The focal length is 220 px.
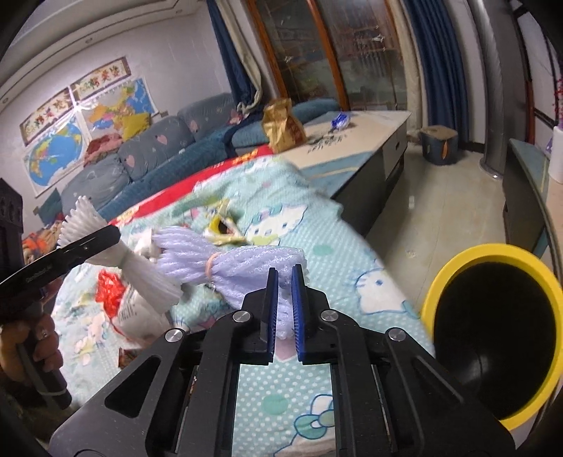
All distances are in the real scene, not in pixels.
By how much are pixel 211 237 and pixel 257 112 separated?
232.2 centimetres

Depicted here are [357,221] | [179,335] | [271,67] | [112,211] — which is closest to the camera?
[179,335]

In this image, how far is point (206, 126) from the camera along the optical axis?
8.535ft

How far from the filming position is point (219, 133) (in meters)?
2.283

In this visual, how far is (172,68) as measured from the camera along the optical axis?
7.488 ft

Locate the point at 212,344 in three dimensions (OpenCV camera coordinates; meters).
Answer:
(-0.022, 0.039, 0.060)

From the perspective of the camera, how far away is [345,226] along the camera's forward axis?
28.5 cm

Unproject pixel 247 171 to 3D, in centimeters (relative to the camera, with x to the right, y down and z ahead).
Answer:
(-8.4, -13.0, 51.8)

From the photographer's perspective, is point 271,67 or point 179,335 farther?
point 271,67

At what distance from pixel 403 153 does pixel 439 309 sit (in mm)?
1384

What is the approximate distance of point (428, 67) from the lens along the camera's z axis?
1.070 m

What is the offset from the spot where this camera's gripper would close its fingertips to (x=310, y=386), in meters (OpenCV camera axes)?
(0.021, 0.089, 0.001)

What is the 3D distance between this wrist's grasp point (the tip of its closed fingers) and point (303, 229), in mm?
158

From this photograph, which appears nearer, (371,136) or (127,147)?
(371,136)

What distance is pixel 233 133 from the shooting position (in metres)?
2.066

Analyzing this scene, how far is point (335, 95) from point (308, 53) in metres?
0.614

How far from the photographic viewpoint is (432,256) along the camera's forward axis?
0.786m

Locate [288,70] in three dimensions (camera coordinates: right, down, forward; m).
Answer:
(0.095, -1.948, 2.254)

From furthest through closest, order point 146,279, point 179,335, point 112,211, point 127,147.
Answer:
point 127,147
point 112,211
point 146,279
point 179,335

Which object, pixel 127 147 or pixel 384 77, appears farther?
pixel 127 147

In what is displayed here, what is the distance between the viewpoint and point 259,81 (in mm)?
2245

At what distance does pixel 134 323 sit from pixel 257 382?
0.472 ft

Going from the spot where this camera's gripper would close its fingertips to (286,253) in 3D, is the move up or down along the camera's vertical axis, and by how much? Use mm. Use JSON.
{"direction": "up", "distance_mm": 19}

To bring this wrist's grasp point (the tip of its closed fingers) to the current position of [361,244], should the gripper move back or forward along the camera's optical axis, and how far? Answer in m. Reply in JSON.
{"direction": "forward", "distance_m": 0.123}

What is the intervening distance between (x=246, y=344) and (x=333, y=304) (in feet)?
0.456

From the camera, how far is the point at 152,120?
234.2cm

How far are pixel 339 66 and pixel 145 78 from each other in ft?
8.367
